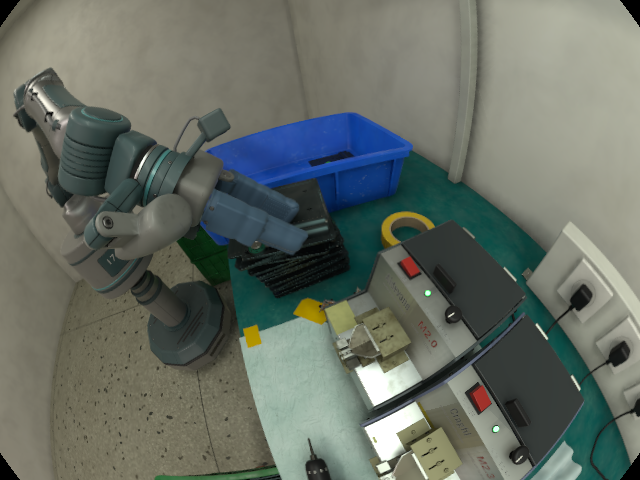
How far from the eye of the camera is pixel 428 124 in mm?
609

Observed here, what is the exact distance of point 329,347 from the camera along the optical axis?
31.7 centimetres

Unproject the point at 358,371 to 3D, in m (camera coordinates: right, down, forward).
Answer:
(0.040, 0.136, 0.211)

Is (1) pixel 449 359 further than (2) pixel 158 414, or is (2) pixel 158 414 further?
(2) pixel 158 414

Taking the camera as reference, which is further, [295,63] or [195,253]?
[295,63]

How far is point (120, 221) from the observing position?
0.120m

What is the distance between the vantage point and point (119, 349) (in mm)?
1058

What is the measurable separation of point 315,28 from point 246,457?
2.181m

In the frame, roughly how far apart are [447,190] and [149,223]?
2.066 feet

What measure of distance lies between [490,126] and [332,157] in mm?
489

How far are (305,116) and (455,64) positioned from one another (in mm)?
1468

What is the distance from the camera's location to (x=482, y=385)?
120 mm

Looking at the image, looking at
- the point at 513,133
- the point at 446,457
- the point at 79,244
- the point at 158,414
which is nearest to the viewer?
the point at 446,457

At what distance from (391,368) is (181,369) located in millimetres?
1206

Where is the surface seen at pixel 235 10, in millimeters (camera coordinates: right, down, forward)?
(-572, -1553, 937)

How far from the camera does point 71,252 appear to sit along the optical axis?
429 mm

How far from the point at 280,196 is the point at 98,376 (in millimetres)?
1935

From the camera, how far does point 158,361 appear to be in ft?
3.323

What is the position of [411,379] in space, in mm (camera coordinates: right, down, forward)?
(94, 143, 194)

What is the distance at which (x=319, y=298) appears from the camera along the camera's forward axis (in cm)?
38.2

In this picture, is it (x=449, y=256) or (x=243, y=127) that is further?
(x=243, y=127)

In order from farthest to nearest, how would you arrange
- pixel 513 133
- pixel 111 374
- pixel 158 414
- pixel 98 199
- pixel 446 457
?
pixel 111 374 → pixel 158 414 → pixel 513 133 → pixel 98 199 → pixel 446 457

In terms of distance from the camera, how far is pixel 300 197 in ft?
1.133
